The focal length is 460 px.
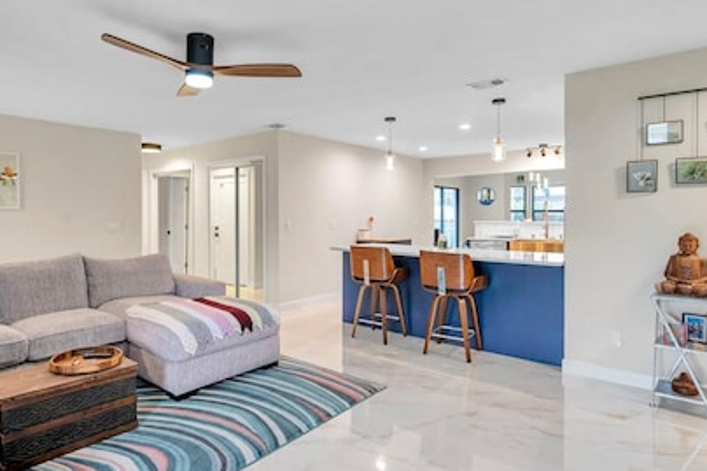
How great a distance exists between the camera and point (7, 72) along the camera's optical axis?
320 cm

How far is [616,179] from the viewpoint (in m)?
3.53

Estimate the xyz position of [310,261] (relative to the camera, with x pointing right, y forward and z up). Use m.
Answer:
(-0.62, 6.28, -0.35)

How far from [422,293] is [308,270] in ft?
6.38

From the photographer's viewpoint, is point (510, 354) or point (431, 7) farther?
point (510, 354)

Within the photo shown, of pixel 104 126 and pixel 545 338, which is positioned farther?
pixel 104 126

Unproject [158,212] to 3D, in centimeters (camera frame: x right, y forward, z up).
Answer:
(-347, 782, 41)

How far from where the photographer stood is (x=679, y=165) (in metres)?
3.30

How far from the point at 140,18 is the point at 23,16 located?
63 cm

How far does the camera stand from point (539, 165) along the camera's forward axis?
7595 millimetres

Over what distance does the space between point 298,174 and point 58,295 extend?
3275 mm

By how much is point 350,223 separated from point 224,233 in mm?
1895

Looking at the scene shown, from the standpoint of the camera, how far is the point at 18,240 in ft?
15.4

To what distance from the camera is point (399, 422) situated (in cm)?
283

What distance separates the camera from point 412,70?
11.5 feet

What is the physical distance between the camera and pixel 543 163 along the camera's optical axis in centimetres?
756

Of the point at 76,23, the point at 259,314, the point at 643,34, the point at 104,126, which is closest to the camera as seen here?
the point at 76,23

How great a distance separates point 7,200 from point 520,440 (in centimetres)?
522

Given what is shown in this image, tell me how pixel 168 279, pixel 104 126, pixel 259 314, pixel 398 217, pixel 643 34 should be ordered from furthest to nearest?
pixel 398 217
pixel 104 126
pixel 168 279
pixel 259 314
pixel 643 34

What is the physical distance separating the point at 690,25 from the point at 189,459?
362 cm

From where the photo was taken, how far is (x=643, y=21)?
2.72 m

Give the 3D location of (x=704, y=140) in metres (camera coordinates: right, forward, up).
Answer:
(2.25, 3.22, 0.62)

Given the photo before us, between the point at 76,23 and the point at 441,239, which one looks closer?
the point at 76,23
